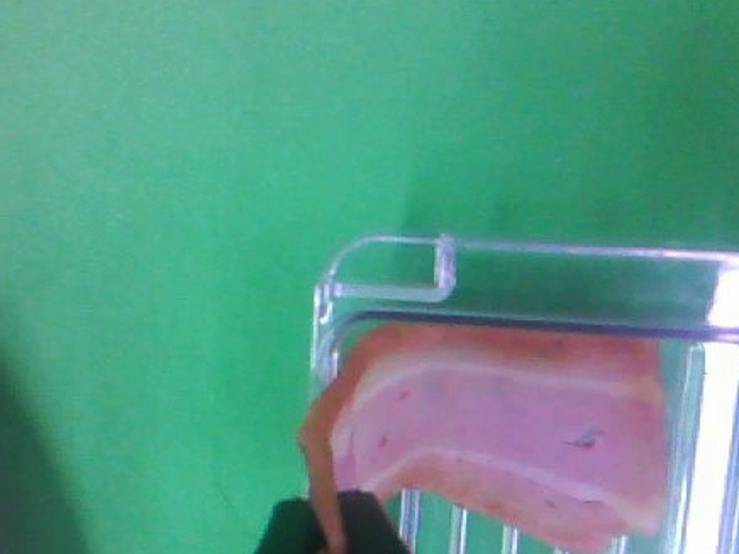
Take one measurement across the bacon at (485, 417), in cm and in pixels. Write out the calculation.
Physical size ≈ 3.9 cm
Opposite edges: (482, 512), (489, 327)
Apparent size = √((489 - 482)² + (512 - 327)²) = 185 px
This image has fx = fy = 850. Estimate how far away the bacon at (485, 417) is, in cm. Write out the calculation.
Depth = focal length · physical size / apparent size = 850 · 3.9 / 185 = 17.9 cm
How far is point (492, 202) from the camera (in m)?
0.177
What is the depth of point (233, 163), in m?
0.183
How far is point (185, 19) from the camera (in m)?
0.179
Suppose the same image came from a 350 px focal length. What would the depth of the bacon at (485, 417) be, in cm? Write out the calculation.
Depth = focal length · physical size / apparent size = 350 · 3.9 / 185 = 7.4 cm
